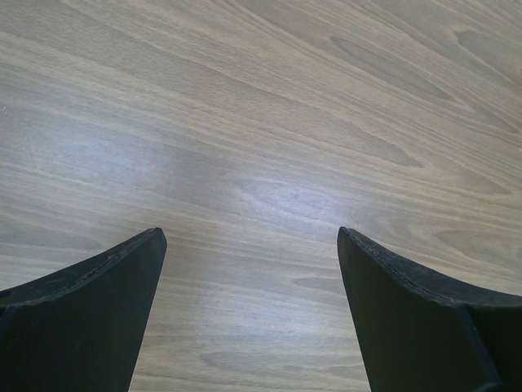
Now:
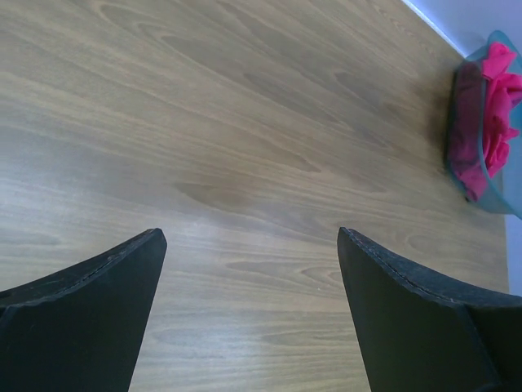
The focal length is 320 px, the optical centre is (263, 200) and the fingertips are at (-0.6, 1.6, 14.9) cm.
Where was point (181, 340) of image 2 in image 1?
[233, 365]
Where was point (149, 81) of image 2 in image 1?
[211, 51]
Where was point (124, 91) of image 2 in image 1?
[180, 64]
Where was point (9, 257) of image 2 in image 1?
[50, 262]
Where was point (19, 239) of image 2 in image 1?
[61, 242]
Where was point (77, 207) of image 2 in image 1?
[121, 207]
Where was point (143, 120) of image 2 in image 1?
[202, 101]
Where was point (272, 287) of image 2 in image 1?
[347, 309]
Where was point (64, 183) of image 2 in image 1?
[109, 178]
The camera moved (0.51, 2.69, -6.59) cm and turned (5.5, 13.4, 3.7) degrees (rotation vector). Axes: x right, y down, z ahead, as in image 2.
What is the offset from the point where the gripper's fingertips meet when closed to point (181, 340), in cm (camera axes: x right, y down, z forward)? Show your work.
In image 1: (233, 365)
Lens distortion: small
Corrected for the turn = (233, 365) rotated by (-5.5, -13.4, -3.7) degrees = (163, 420)
Parallax in y = 420 - 340 = 80 px
Pixels from centre = 420 - 200 = 220 px
Depth = (focal length * move down - pixels from centre * move ahead) / parallax = (320 * 2.69 - 220 * (-6.59)) / 80 = (860.8 - (-1449.8)) / 80 = 2310.6 / 80 = 28.9 cm
Right of the camera ~ -7.4 cm
Down from the camera ~ 12.8 cm
Offset = (right, down, depth) - fingertips = (-7.4, 12.8, 28.9) - (-0.6, 1.6, 14.9) = (-6.8, 11.2, 14.0) cm
Between the fingers? no
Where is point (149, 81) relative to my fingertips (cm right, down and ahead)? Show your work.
In image 1: (211, 51)
Lens distortion: small
Corrected for the turn = (211, 51) rotated by (-5.5, -13.4, -3.7) degrees = (124, 84)
Parallax in x = 124 - 149 = -25 px
Pixels from centre = 124 - 263 = -139 px
Depth = (focal length * move right - pixels from centre * move ahead) / parallax = (320 * 0.51 - (-139) * (-6.59)) / (-25) = (163.2 - 916.01) / (-25) = -752.81 / (-25) = 30.1 cm
Right of the camera = (x - centre x) * depth / focal length = (149 - 263) * 30.1 / 320 = -10.7 cm
Down from the camera = (y - centre y) * depth / focal length = (81 - 200) * 30.1 / 320 = -11.2 cm
Offset = (right, down, depth) - fingertips = (-10.7, -11.2, 30.1) - (-0.6, 1.6, 14.9) = (-10.1, -12.8, 15.2) cm
Between the fingers? no
